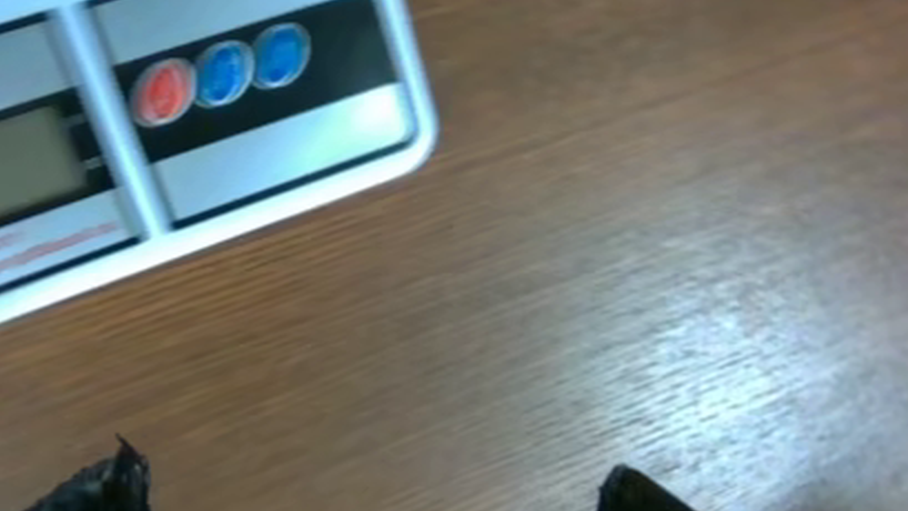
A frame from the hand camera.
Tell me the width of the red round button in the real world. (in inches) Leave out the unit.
0.5

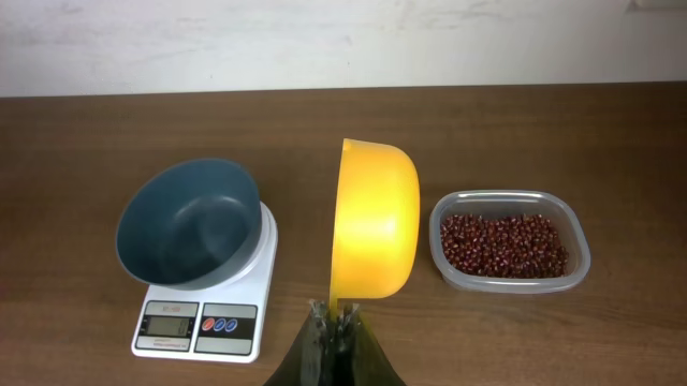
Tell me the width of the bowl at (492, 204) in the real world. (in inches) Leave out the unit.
6.5

